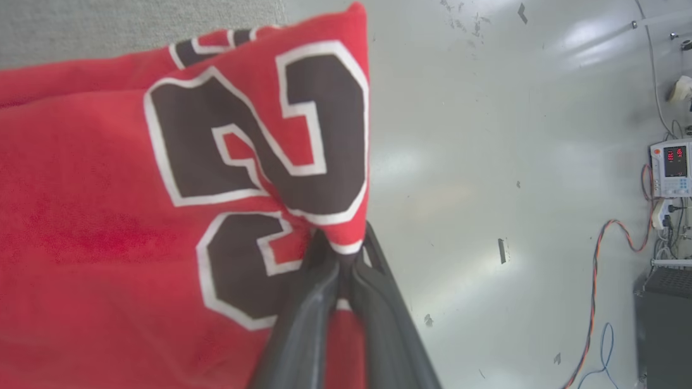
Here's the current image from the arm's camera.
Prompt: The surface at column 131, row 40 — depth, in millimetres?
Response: I'd estimate 139 millimetres.

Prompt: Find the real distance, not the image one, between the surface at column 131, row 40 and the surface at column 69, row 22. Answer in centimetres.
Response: That's roughly 2.4 centimetres.

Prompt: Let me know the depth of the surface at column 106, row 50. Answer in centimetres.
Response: 13.4 centimetres or so.

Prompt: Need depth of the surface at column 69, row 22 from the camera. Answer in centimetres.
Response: Approximately 12.5 centimetres.

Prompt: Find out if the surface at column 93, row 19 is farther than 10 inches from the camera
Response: No

